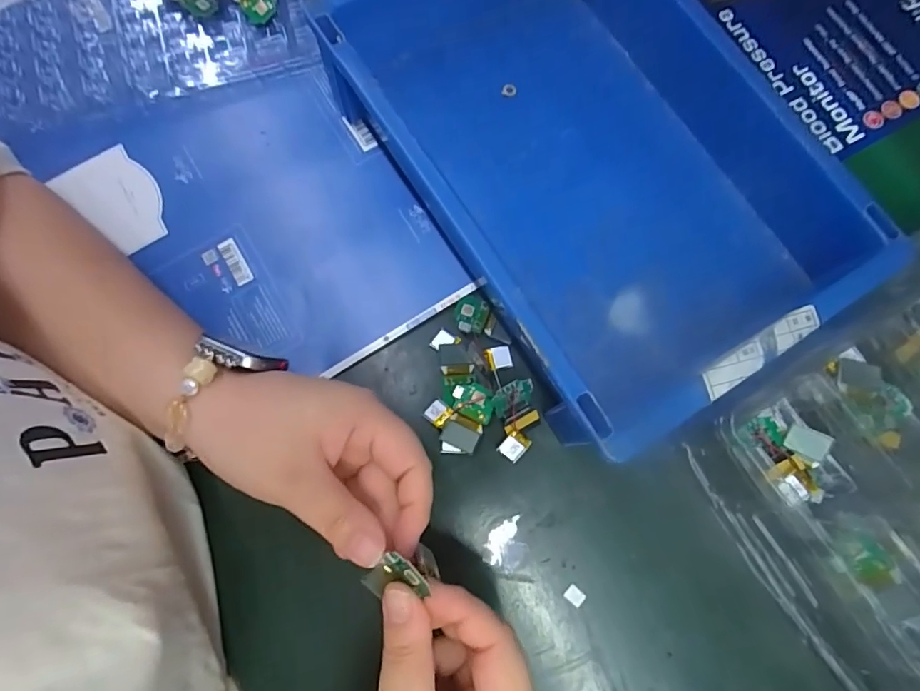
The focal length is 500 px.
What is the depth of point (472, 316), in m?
0.305
